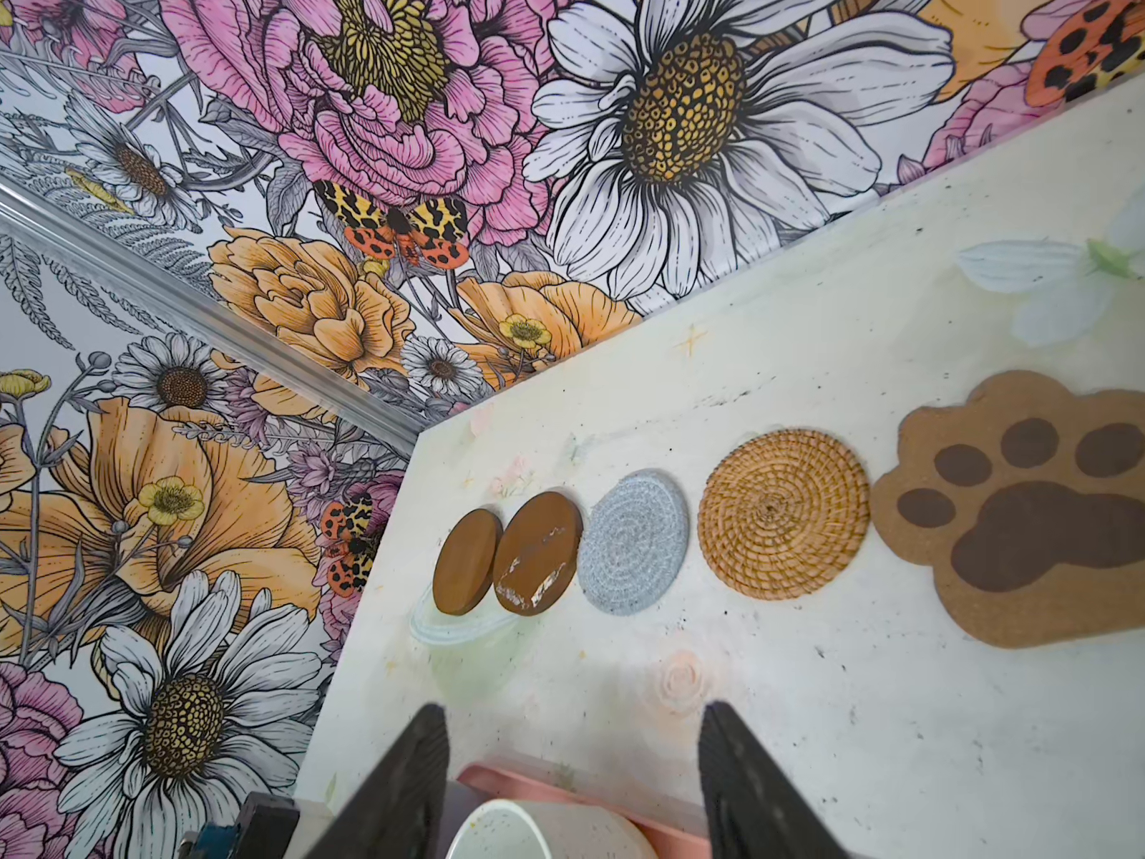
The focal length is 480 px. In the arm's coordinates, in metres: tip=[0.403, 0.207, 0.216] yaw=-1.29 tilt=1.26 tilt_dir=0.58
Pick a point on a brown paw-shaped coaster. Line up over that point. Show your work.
Brown paw-shaped coaster: pixel (1037, 484)
Going straight down, the gripper lands at: (885, 802)
Offset right in the image ≈ 0.107 m
Offset up in the image ≈ 0.107 m
Image right, in the arm's axes = (cos(yaw), sin(yaw)) = (cos(-1.29), sin(-1.29)) = (0.277, -0.961)
Image up, in the arm's axes = (-sin(yaw), cos(yaw)) = (0.961, 0.277)
Move = offset right × image right + offset up × image up = 0.107 × (0.277, -0.961) + 0.107 × (0.961, 0.277) = (0.132, -0.073) m
Target = tip + move = (0.403, 0.207) + (0.132, -0.073) = (0.535, 0.134) m
Length of the move = √(0.132² + (-0.073)²) = 0.151 m
Already lined up (within 0.02 m)? 0.151 ≥ 0.02, so no
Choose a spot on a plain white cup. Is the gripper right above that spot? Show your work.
Plain white cup: pixel (507, 830)
Going straight down, the gripper lands at: (885, 802)
Offset right in the image ≈ -0.155 m
Offset up in the image ≈ -0.005 m
Image right, in the arm's axes = (cos(yaw), sin(yaw)) = (cos(-1.29), sin(-1.29)) = (0.277, -0.961)
Image up, in the arm's axes = (-sin(yaw), cos(yaw)) = (0.961, 0.277)
Move = offset right × image right + offset up × image up = -0.155 × (0.277, -0.961) + (-0.005) × (0.961, 0.277) = (-0.048, 0.148) m
Target = tip + move = (0.403, 0.207) + (-0.048, 0.148) = (0.355, 0.355) m
Length of the move = √((-0.048)² + 0.148²) = 0.156 m
Lined up (within 0.02 m)? 0.156 ≥ 0.02, so no
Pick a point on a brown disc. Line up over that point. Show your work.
Brown disc: pixel (536, 556)
Going straight down, the gripper lands at: (885, 802)
Offset right in the image ≈ -0.220 m
Offset up in the image ≈ 0.186 m
Image right, in the arm's axes = (cos(yaw), sin(yaw)) = (cos(-1.29), sin(-1.29)) = (0.277, -0.961)
Image up, in the arm's axes = (-sin(yaw), cos(yaw)) = (0.961, 0.277)
Move = offset right × image right + offset up × image up = -0.220 × (0.277, -0.961) + 0.186 × (0.961, 0.277) = (0.118, 0.263) m
Target = tip + move = (0.403, 0.207) + (0.118, 0.263) = (0.521, 0.470) m
Length of the move = √(0.118² + 0.263²) = 0.288 m
Already lined up (within 0.02 m)? 0.288 ≥ 0.02, so no
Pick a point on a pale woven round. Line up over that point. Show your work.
Pale woven round: pixel (783, 502)
Going straight down, the gripper lands at: (885, 802)
Offset right in the image ≈ -0.003 m
Offset up in the image ≈ 0.146 m
Image right, in the arm's axes = (cos(yaw), sin(yaw)) = (cos(-1.29), sin(-1.29)) = (0.277, -0.961)
Image up, in the arm's axes = (-sin(yaw), cos(yaw)) = (0.961, 0.277)
Move = offset right × image right + offset up × image up = -0.003 × (0.277, -0.961) + 0.146 × (0.961, 0.277) = (0.139, 0.043) m
Target = tip + move = (0.403, 0.207) + (0.139, 0.043) = (0.542, 0.250) m
Length of the move = √(0.139² + 0.043²) = 0.145 m
Already lined up (within 0.02 m)? 0.145 ≥ 0.02, so no
